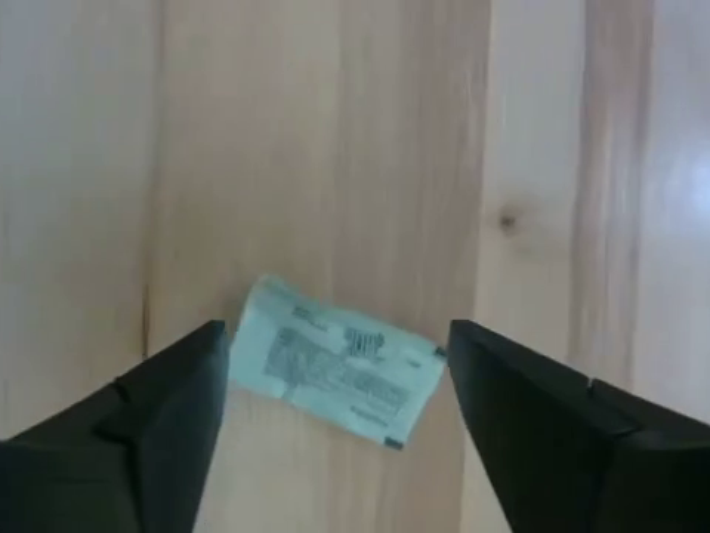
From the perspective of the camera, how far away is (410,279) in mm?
140

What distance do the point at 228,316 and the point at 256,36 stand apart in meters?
0.07

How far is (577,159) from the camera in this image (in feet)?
0.49

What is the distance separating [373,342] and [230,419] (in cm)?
4.4

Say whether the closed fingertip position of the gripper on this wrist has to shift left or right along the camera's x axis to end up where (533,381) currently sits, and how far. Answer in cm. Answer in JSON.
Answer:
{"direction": "right", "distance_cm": 2.9}

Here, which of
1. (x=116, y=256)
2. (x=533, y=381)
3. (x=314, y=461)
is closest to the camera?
(x=533, y=381)

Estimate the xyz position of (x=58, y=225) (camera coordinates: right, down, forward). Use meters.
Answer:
(-0.073, -0.010, 0.111)

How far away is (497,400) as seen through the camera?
0.09 m

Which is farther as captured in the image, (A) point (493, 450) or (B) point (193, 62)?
(B) point (193, 62)

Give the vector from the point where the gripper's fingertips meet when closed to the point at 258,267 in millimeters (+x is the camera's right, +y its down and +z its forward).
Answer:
(-25, -18, 17)

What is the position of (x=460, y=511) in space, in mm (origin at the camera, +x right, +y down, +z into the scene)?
(32, 76, 153)

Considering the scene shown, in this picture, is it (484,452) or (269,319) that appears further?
(269,319)

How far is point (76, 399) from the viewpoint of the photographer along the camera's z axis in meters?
0.12

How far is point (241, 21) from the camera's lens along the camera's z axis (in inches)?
4.65

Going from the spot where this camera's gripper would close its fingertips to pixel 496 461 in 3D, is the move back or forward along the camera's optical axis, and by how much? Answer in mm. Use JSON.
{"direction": "back", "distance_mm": 19}

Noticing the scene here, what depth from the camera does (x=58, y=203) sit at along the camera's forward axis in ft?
0.36

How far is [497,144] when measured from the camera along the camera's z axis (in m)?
0.14

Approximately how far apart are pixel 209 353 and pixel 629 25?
0.15m

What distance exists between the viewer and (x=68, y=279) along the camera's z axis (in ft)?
0.37

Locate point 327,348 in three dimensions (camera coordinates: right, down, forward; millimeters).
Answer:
(-8, 22, 129)

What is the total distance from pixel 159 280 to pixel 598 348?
0.446ft

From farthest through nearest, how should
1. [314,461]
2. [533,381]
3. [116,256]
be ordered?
[314,461] > [116,256] > [533,381]

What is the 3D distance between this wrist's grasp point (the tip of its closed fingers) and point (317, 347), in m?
0.02

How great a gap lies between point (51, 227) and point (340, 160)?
7.6cm

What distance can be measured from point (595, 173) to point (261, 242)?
0.337 feet

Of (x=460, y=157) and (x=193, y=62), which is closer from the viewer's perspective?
(x=193, y=62)

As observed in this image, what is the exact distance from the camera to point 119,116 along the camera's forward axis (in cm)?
11.2
